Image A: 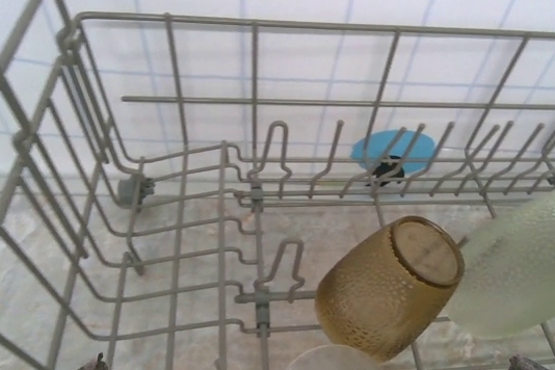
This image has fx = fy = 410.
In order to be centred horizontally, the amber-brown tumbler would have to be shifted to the left.
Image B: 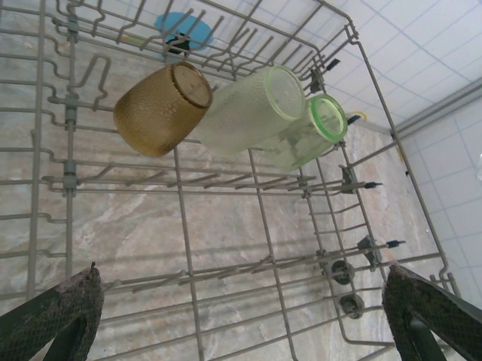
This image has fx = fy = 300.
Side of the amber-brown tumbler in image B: left.
